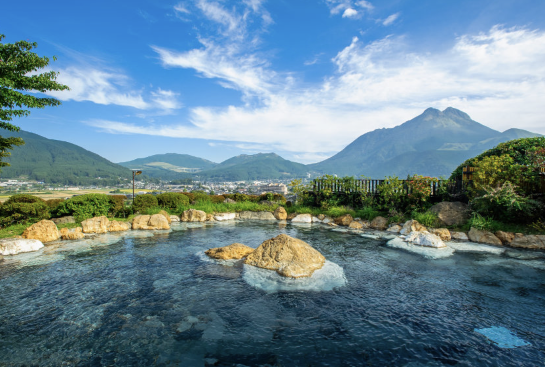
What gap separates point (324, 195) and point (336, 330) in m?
15.3

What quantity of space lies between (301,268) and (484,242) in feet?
30.6

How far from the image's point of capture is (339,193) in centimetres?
1936

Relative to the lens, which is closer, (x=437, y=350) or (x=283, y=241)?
(x=437, y=350)

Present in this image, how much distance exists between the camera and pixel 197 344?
14.4 ft

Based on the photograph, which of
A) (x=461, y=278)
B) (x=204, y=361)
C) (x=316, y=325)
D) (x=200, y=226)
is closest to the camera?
(x=204, y=361)

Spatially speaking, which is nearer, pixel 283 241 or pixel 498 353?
pixel 498 353

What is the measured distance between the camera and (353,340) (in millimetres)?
4543

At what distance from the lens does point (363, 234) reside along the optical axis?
13.8m

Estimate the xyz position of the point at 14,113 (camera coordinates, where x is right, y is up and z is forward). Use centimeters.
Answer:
(-1032, 282, 1045)

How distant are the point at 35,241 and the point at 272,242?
9.41m

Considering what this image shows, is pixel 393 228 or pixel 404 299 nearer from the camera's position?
pixel 404 299

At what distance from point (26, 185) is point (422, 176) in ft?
270

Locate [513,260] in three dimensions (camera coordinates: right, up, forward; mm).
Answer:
(8308, -2672, 9008)

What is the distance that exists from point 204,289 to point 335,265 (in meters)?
4.30

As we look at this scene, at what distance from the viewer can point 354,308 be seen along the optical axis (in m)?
5.68

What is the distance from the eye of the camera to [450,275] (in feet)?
25.3

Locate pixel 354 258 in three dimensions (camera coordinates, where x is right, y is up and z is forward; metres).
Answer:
(2.98, -2.73, 9.46)

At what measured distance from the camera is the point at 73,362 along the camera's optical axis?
3.92 metres

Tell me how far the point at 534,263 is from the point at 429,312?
247 inches

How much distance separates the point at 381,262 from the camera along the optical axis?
356 inches

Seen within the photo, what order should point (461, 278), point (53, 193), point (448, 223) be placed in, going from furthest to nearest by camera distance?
point (53, 193) > point (448, 223) > point (461, 278)

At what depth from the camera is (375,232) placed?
14258 mm
